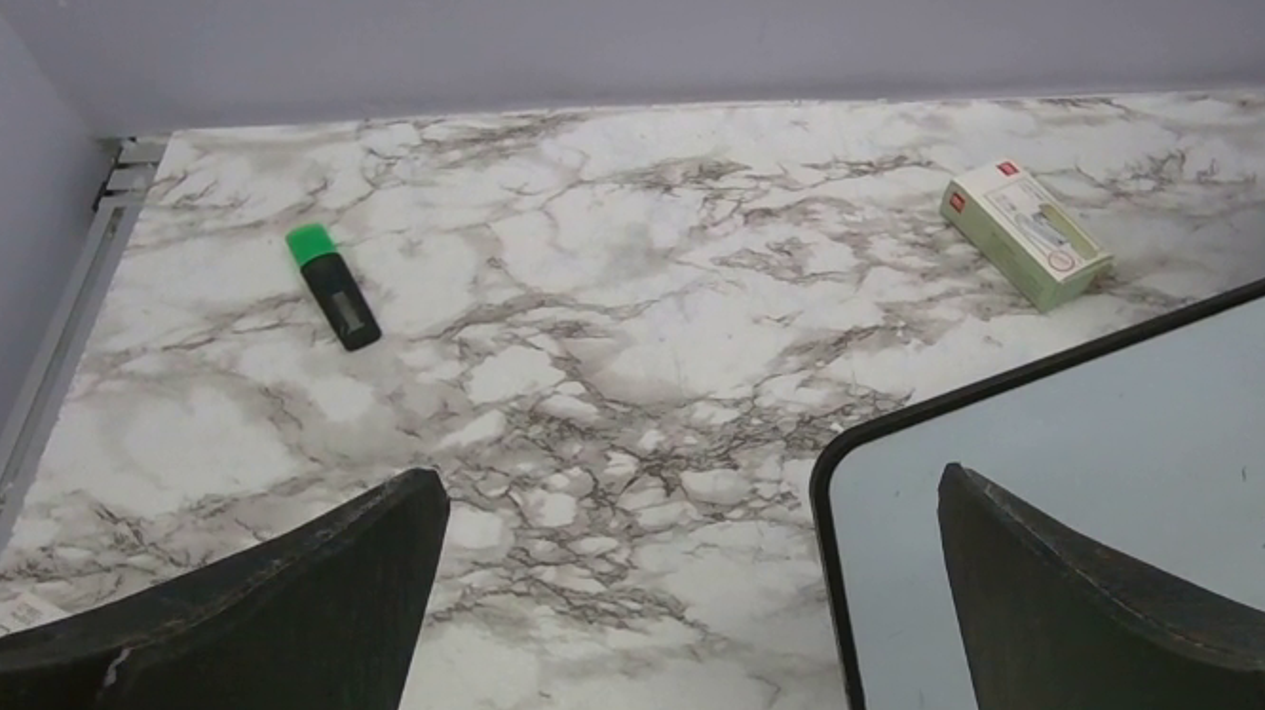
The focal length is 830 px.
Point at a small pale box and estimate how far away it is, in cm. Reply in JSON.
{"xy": [1026, 238], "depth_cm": 54.8}
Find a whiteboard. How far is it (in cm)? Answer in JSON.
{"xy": [1151, 429], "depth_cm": 31.5}
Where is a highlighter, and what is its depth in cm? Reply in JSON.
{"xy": [333, 285], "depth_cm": 52.2}
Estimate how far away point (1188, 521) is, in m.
0.341
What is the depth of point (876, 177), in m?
0.625
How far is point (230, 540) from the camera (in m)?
0.441
